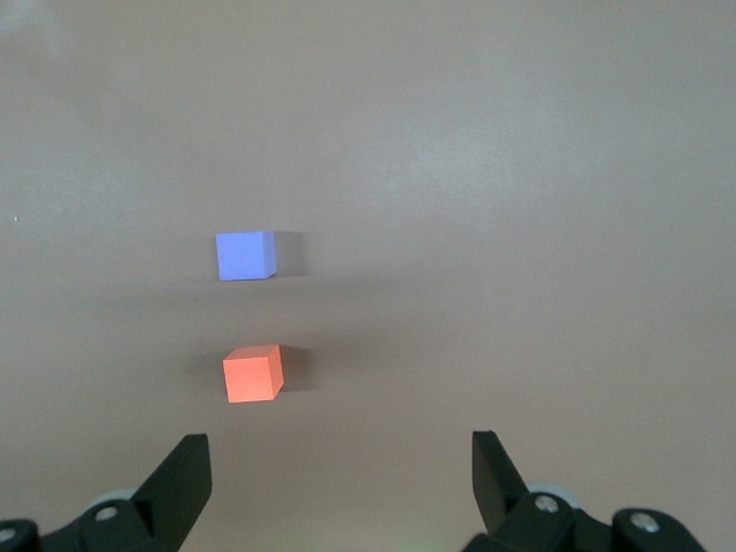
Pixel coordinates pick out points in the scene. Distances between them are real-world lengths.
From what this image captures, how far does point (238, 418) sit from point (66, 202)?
1.300 ft

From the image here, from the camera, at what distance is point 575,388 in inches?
25.03

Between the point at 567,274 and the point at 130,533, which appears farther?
the point at 567,274

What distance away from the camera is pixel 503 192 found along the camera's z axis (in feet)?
1.97

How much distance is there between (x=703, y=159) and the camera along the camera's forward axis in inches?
22.87

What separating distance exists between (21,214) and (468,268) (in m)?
0.64

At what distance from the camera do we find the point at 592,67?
570 mm

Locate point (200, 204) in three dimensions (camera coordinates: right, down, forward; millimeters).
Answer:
(-237, -103, 619)

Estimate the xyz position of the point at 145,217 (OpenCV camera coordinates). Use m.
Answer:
(-0.319, -0.085, 0.625)

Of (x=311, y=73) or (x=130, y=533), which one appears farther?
(x=311, y=73)

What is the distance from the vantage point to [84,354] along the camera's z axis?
66.0 centimetres

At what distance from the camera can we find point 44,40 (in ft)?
1.95

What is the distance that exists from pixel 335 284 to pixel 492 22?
40.1 cm

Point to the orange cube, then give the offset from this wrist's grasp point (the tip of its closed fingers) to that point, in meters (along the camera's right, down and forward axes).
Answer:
(254, 372), offset (-0.143, 0.065, 0.426)

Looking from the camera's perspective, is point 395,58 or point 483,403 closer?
point 395,58

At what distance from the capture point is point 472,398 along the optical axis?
0.65 metres

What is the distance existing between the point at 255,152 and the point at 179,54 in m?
0.16

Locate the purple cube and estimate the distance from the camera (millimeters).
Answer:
[244, 254], 562 millimeters

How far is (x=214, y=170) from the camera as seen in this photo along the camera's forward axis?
2.006 ft
